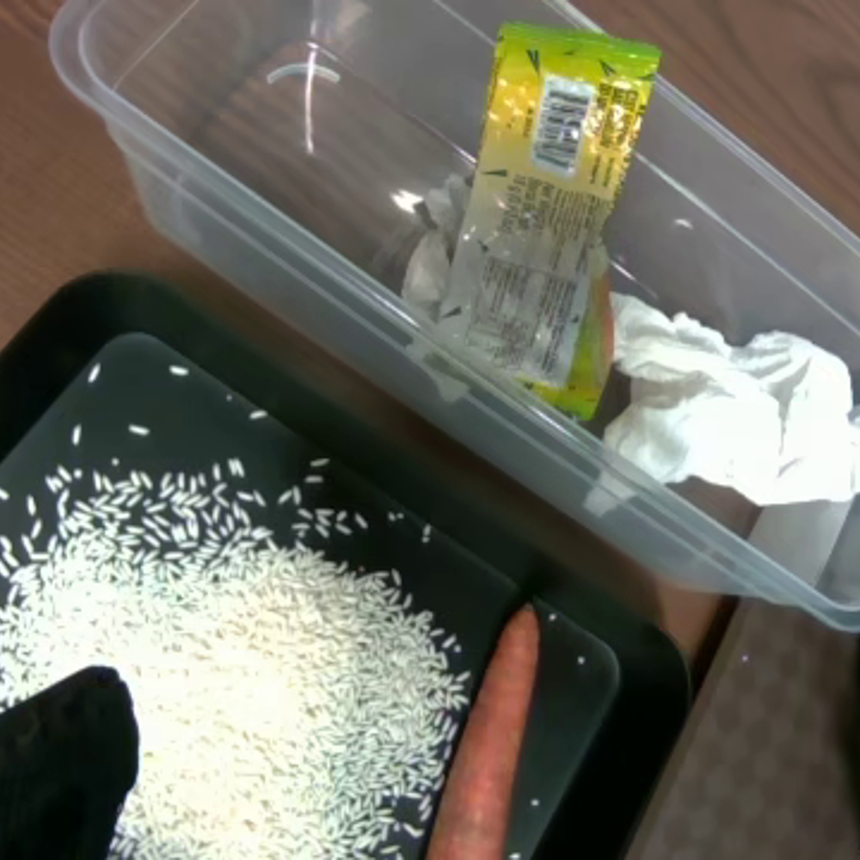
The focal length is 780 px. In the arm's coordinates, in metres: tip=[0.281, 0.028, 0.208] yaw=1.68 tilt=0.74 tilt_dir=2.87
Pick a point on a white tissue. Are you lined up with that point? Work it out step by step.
White tissue: pixel (734, 419)
Spot straight below the gripper: (308, 633)
Gap right in the picture ≈ 0.152 m
Gap up in the picture ≈ 0.084 m
Picture right, in the arm's axes = (cos(yaw), sin(yaw)) = (cos(1.68), sin(1.68)) = (-0.109, 0.994)
Picture up, in the arm's axes = (-sin(yaw), cos(yaw)) = (-0.994, -0.109)
Move = gap right · picture right + gap up · picture up = 0.152 · (-0.109, 0.994) + 0.084 · (-0.994, -0.109) = (-0.100, 0.142) m
Goal = tip + move = (0.281, 0.028) + (-0.100, 0.142) = (0.181, 0.170) m
Length of the move = √((-0.100)² + 0.142²) = 0.174 m
Lined up (within 0.02 m)? 0.174 ≥ 0.02, so no
